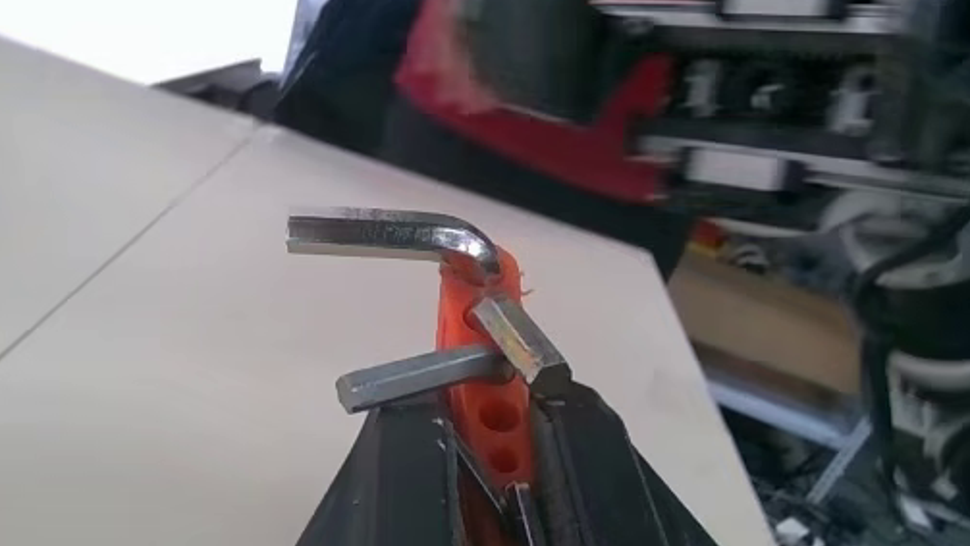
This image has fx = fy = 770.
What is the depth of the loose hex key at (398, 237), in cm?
9.4
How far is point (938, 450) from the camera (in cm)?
26.4
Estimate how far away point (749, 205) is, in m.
0.153
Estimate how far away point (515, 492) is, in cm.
7.7
